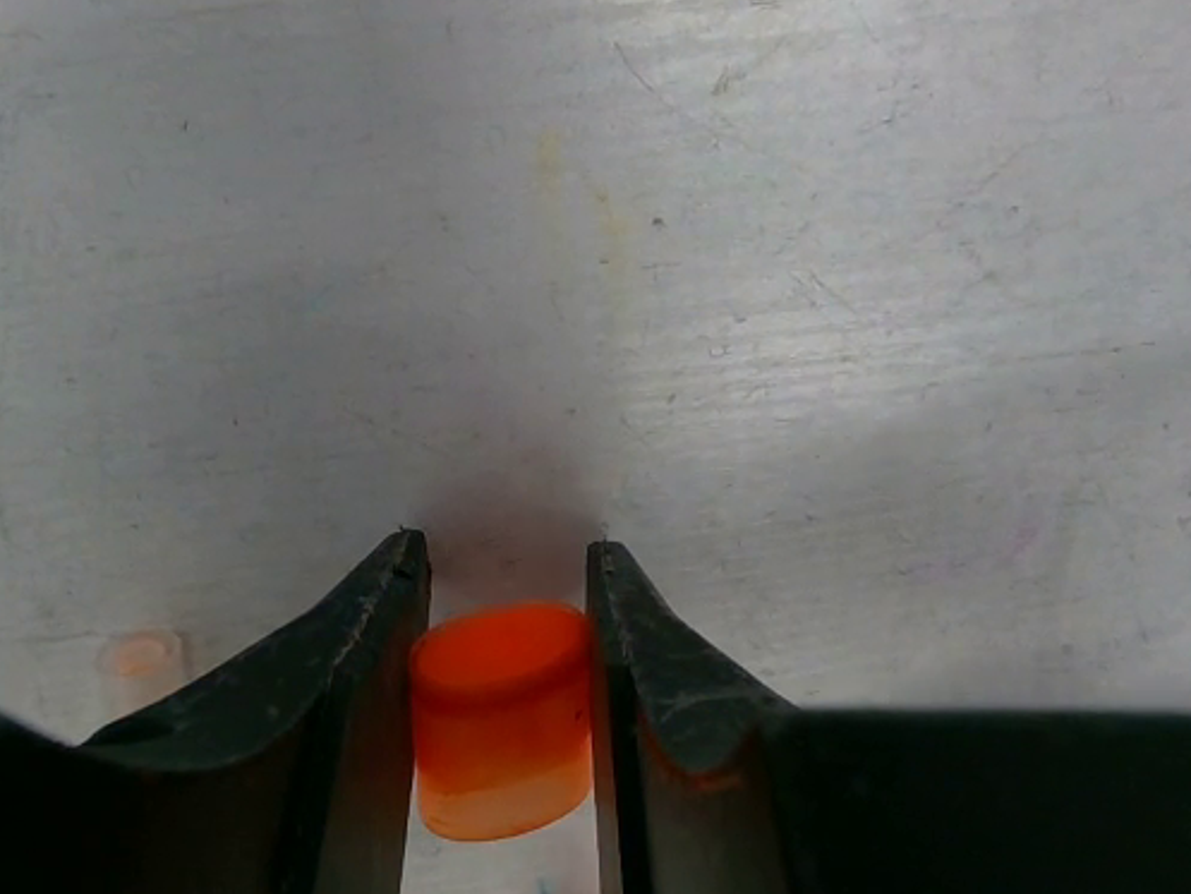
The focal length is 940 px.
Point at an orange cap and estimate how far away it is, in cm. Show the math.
Position in the image: (499, 674)
Endpoints: (497, 610), (508, 835)
Span in the image = sqrt((508 - 497)**2 + (835 - 610)**2) = 225 px
Physical span ~ 3.4 cm
Depth = focal length * physical span / span in the image = 940 * 3.4 / 225 = 14.2 cm
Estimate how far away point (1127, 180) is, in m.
0.135
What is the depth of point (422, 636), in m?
0.136
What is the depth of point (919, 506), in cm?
15.4
